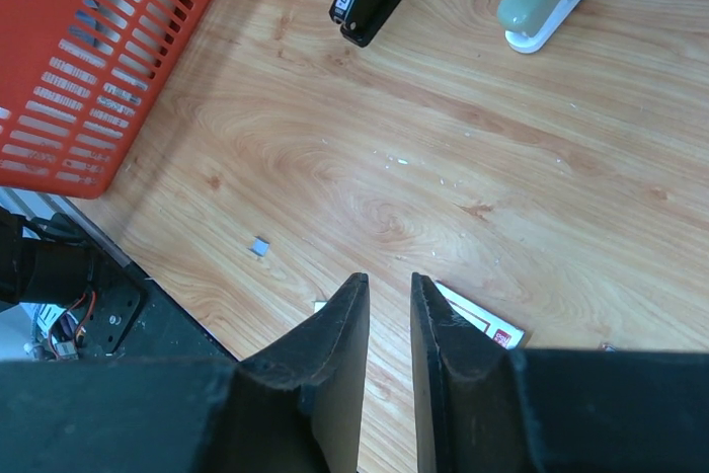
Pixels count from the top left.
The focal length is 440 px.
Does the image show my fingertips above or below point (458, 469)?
above
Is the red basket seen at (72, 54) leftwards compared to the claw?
yes
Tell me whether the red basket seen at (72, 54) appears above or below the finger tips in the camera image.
above
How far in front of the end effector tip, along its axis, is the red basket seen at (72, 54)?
29.6 centimeters
